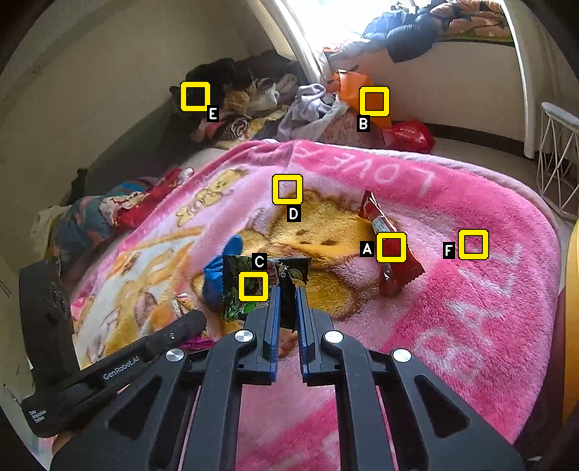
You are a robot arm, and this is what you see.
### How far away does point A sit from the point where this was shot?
About 149mm.

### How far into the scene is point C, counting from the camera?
About 146mm.

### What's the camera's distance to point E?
About 1273mm.

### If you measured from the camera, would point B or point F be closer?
Point F.

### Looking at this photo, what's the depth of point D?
About 293mm.

